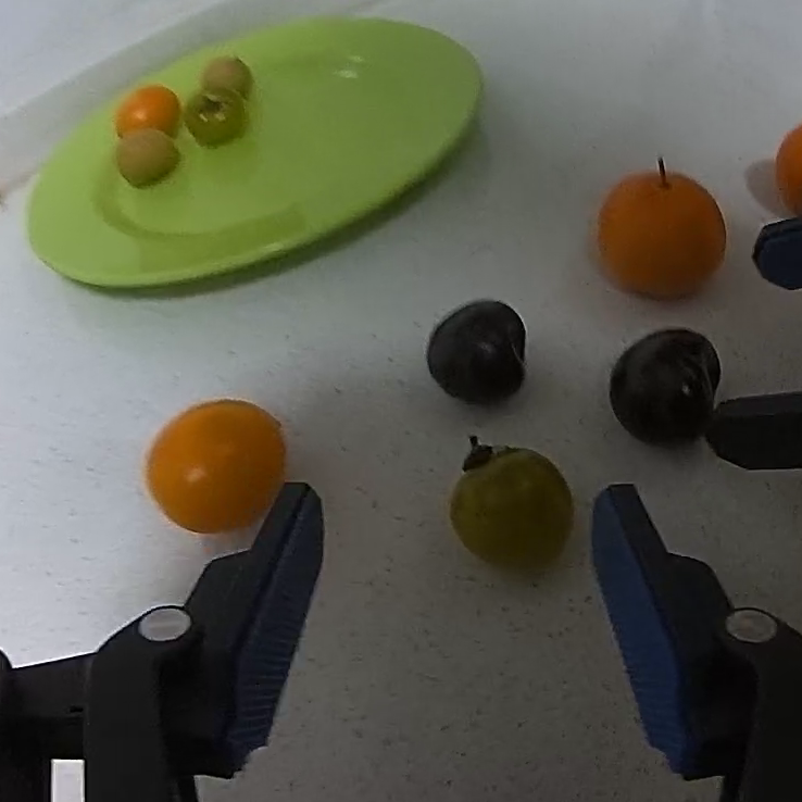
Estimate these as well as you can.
Input: Moving the green fruit at <509, 496> only sideways to close the gap with the dark fruit at <666, 378>, does it go left or right?
Output: Right
Input: If the orange fruit at <213, 466> were nudged toward the picture's centre line, which way would it travel, left or right?
Output: Right
Input: To slide the dark fruit at <666, 378> to the nearest side edge of the photo, which way should it move, right or left?
Output: Right
Input: Suppose the orange fruit at <213, 466> gets towed away from the green fruit at <509, 496>. Which side of the orange fruit at <213, 466> is at the front, right or left?
Output: Left
